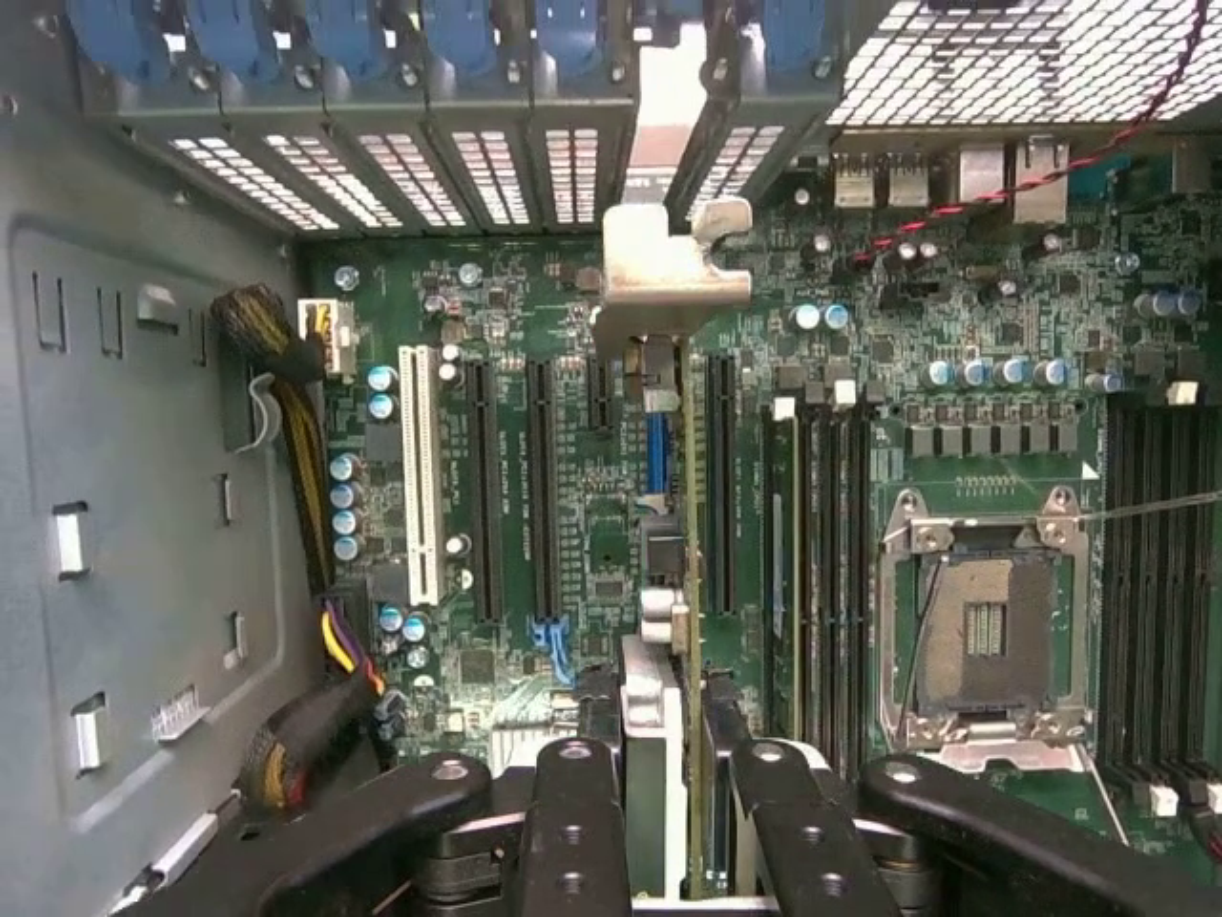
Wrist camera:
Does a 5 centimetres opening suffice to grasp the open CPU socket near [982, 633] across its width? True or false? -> false
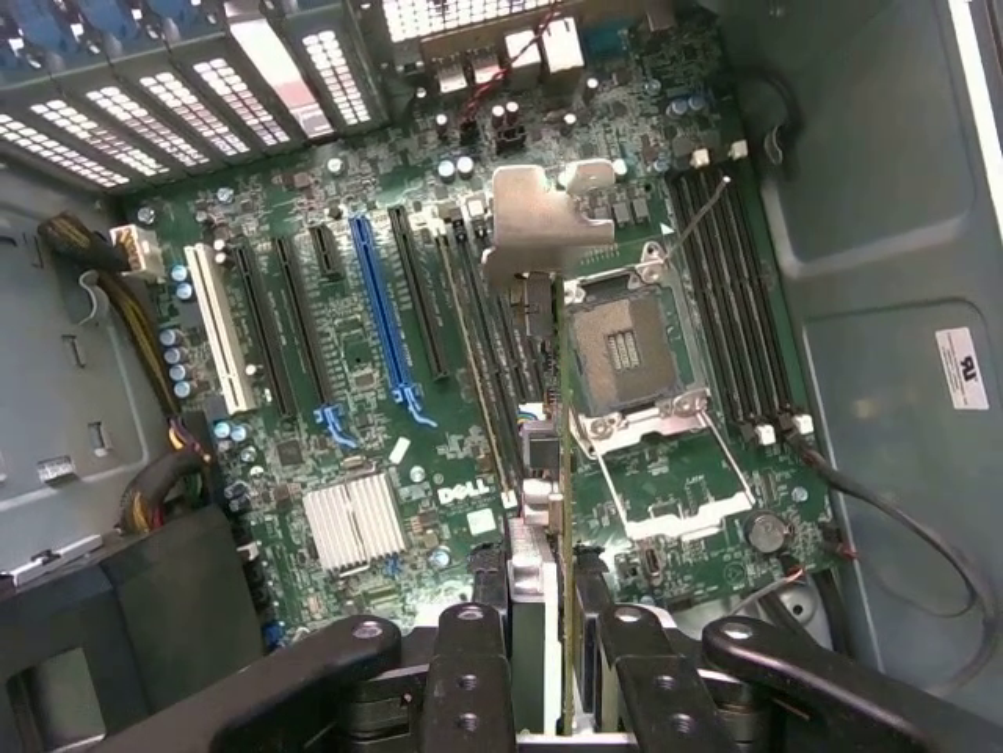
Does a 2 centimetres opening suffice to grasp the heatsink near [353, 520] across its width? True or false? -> false
